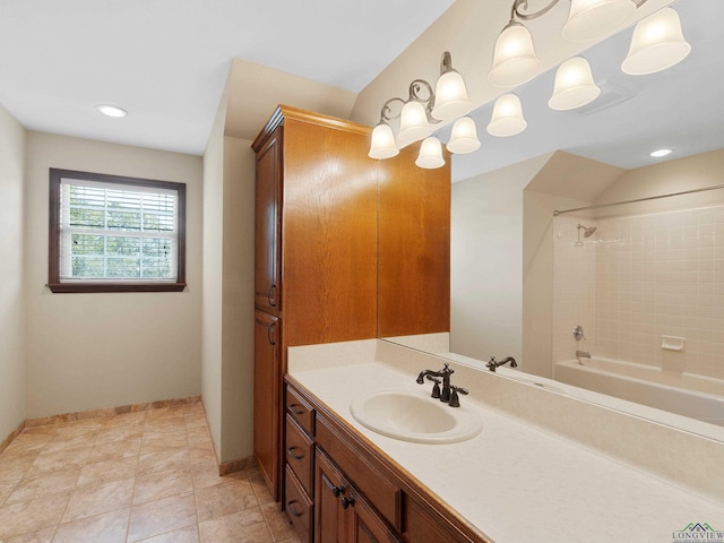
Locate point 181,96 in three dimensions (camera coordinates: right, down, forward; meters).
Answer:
(-1.22, -1.18, 2.26)

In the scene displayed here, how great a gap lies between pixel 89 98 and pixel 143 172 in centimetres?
97

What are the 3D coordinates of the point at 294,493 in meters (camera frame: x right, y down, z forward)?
(-0.32, 1.05, 1.59)

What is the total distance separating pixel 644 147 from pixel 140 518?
276cm

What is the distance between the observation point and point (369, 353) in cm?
196

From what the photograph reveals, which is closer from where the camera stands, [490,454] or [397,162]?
[490,454]

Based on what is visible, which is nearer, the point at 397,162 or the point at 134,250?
the point at 397,162

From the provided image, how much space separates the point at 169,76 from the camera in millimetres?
2018

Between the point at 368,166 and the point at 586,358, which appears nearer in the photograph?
the point at 586,358

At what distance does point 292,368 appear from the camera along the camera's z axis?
1758 millimetres

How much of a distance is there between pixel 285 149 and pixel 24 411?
3217 mm

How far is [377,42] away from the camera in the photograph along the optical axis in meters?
1.70

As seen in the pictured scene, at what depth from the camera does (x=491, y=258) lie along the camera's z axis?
4.58ft

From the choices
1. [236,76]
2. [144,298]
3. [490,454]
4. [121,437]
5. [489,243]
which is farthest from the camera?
[144,298]

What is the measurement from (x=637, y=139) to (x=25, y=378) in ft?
14.0

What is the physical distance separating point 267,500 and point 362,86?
260cm

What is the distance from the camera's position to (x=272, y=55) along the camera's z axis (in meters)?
1.82

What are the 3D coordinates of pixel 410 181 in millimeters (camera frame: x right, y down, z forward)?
(265, -496, 1846)

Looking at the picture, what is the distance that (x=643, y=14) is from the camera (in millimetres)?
904

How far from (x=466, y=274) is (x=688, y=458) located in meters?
0.89

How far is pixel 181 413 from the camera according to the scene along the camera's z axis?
3.17 meters

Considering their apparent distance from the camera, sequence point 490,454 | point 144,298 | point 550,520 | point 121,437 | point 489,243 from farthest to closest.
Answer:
point 144,298 > point 121,437 > point 489,243 > point 490,454 > point 550,520

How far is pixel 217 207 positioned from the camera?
2416 millimetres
